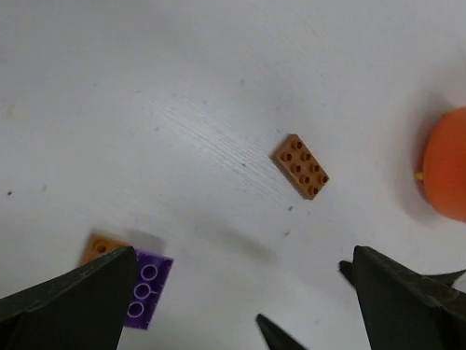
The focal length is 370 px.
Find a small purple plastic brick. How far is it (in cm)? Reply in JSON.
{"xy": [153, 265], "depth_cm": 29.0}
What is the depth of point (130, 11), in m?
0.269
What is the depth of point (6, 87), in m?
0.240
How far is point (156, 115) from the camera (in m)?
0.291
